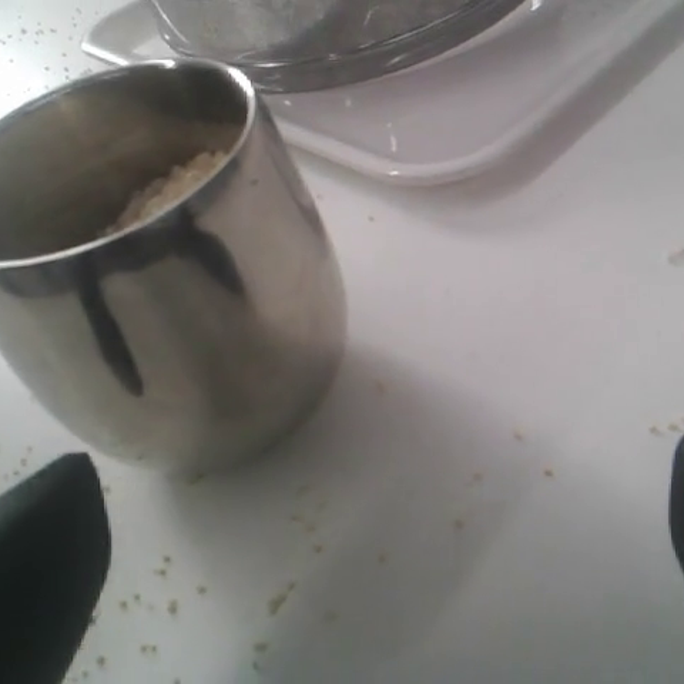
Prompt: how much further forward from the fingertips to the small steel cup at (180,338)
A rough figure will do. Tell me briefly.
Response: Around 0.02 m forward.

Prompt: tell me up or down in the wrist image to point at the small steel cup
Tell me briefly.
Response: Needs to go up.

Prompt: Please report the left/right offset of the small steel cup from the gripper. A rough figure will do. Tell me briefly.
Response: It's 0.04 m to the left.

